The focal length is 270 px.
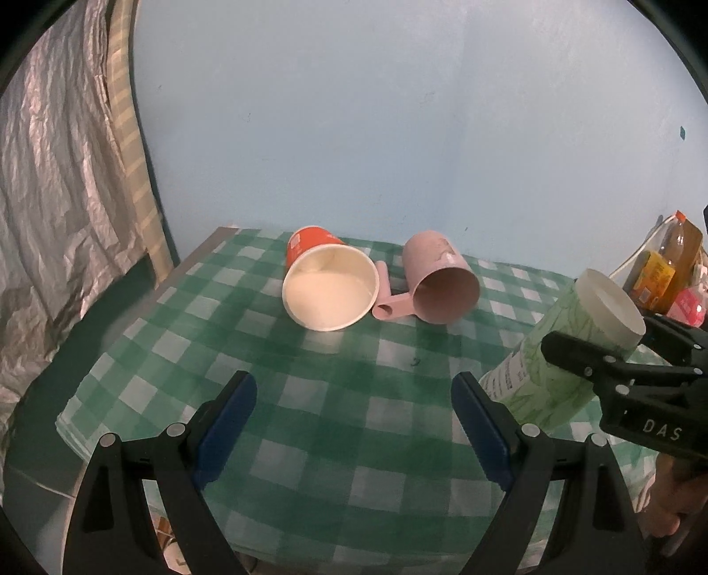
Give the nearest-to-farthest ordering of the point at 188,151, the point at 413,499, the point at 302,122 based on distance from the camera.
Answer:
the point at 413,499 < the point at 302,122 < the point at 188,151

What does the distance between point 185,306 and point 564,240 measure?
1.964ft

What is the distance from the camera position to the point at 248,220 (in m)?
0.42

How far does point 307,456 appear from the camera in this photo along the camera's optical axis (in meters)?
0.16

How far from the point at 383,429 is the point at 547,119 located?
460 millimetres

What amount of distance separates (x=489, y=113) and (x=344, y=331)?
35.2 centimetres

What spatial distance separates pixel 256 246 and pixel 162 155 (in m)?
0.27

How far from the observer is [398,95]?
0.933ft

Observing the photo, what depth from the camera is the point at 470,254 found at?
1.388 feet

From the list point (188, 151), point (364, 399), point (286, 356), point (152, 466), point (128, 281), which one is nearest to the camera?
point (152, 466)

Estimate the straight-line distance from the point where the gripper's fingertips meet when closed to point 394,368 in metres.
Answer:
0.11

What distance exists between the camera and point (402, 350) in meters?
0.25

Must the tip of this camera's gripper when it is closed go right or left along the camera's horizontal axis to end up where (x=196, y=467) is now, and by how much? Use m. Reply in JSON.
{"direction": "left", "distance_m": 0.043}

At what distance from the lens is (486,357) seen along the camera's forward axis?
252 mm

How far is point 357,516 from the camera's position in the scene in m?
0.13

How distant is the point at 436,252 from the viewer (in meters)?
0.27

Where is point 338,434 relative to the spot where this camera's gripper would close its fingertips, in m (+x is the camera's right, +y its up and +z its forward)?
(-0.010, -0.064, 0.050)

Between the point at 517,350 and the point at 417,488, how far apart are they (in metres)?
0.12

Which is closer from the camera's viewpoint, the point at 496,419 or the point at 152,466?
the point at 152,466

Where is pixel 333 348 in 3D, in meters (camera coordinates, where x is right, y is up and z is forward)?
(-0.017, -0.046, 0.244)

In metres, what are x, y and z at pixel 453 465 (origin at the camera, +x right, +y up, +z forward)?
(0.075, -0.124, 0.164)

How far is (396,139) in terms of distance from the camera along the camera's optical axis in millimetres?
325

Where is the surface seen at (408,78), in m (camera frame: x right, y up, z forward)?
(0.075, 0.290, 0.267)

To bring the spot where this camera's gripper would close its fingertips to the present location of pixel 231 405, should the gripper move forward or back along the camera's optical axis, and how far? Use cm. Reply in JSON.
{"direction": "back", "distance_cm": 4.5}

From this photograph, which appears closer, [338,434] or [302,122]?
[338,434]

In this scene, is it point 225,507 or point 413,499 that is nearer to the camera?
point 225,507

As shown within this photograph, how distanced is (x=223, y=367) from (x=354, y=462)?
0.441ft
